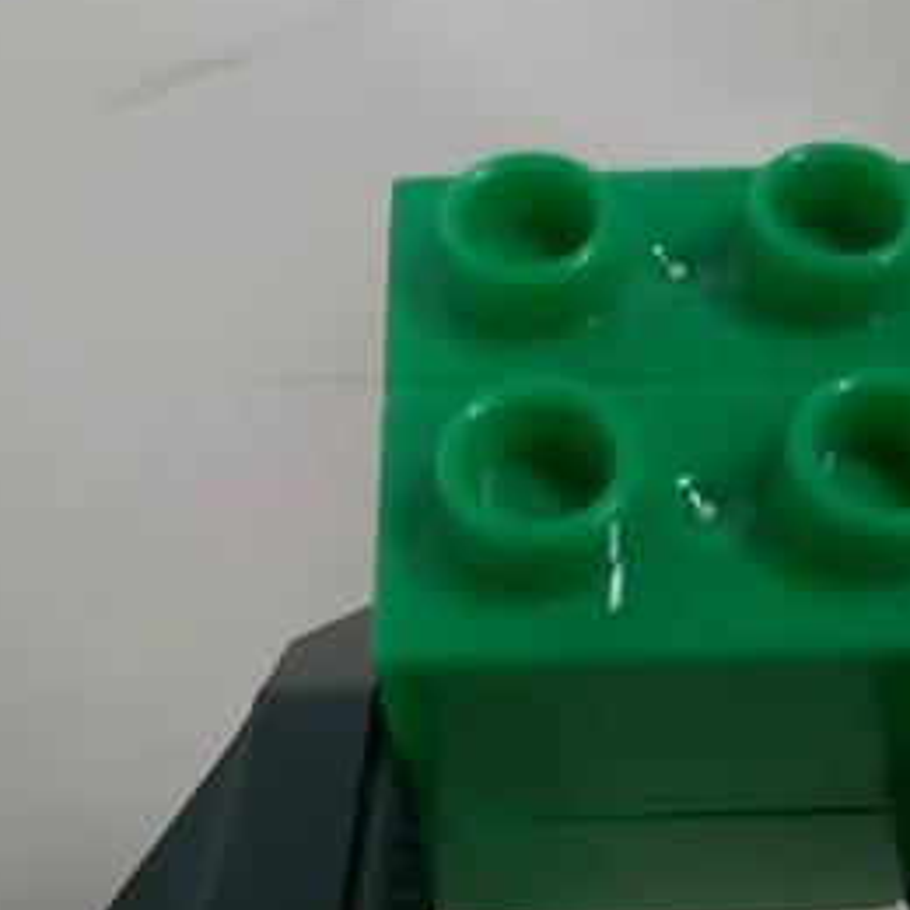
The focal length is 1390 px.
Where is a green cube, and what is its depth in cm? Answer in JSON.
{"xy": [715, 572], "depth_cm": 6.8}
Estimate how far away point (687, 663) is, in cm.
6.7
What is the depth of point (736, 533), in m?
0.069
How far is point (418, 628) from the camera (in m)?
0.068
